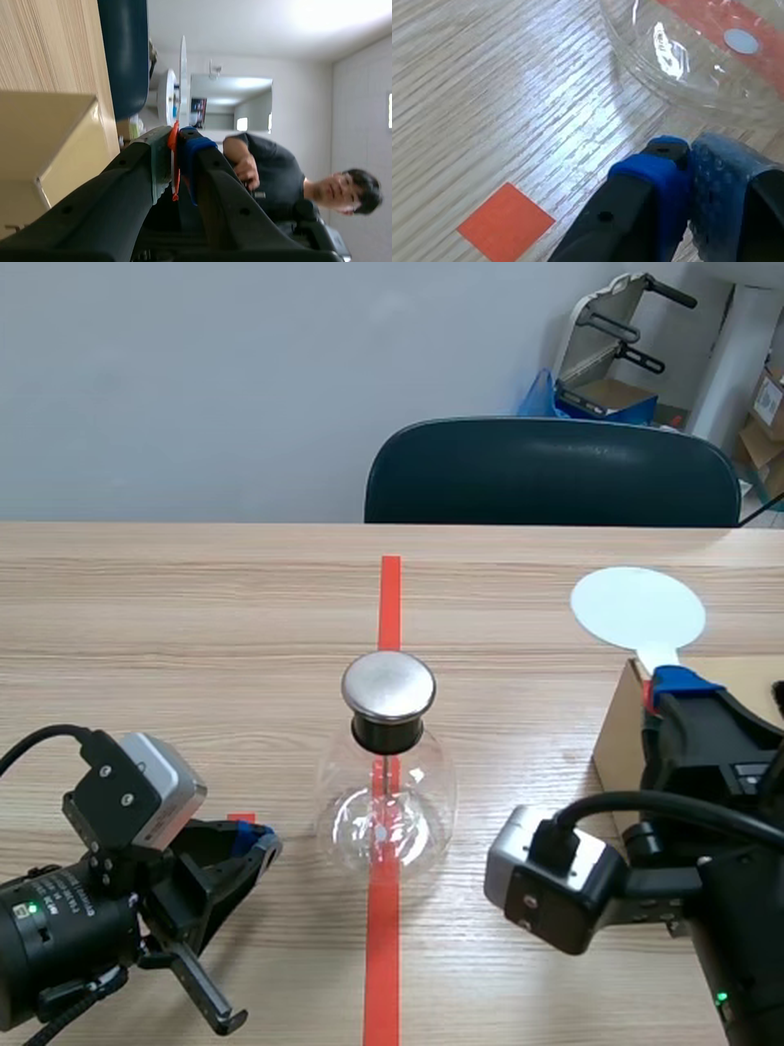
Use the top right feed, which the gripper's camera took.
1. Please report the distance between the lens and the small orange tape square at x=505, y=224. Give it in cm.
Roughly 15.2 cm.
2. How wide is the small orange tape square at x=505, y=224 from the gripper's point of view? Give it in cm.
Roughly 1.9 cm.
